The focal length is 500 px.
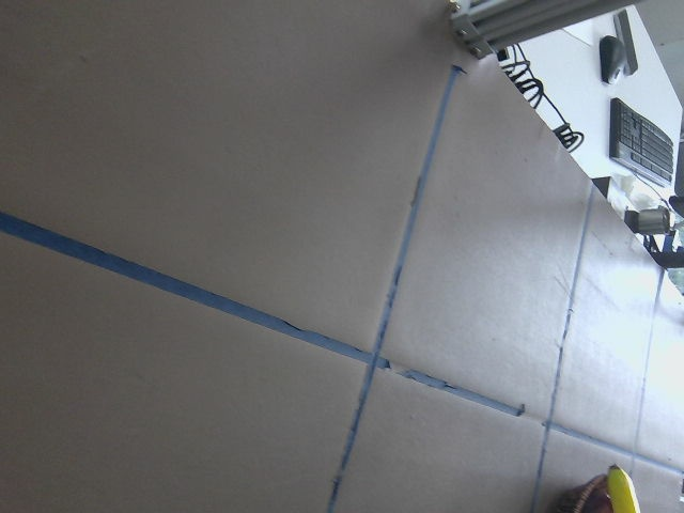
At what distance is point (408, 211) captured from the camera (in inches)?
19.87

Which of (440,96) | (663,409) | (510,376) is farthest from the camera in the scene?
(663,409)

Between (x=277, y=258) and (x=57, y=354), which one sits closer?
(x=57, y=354)

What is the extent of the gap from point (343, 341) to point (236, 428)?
0.394 ft

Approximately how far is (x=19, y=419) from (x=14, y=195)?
0.125 m

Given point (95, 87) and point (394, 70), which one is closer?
point (95, 87)

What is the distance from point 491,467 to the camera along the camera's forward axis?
60.9cm

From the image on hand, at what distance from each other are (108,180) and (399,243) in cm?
27.6

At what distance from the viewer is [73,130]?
0.970ft

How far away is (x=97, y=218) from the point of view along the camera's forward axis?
0.305m

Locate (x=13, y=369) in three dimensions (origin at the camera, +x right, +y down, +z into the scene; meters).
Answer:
(-0.183, 0.061, 0.275)

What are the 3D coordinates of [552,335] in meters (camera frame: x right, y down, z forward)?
(0.303, 0.110, 0.719)

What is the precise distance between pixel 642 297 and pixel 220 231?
3.083 ft

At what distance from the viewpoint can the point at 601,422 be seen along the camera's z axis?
0.847 m

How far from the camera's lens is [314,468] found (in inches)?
16.55

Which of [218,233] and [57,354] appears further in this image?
[218,233]

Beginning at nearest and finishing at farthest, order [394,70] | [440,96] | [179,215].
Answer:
[179,215], [394,70], [440,96]

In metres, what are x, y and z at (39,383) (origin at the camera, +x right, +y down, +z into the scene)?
(-0.173, 0.071, 0.283)

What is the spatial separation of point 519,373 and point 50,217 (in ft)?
1.881

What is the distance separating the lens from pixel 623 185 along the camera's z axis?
1151 mm

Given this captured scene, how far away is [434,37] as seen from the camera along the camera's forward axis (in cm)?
53.3

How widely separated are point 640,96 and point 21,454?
147.3 cm

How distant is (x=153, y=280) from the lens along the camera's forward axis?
1.076 ft
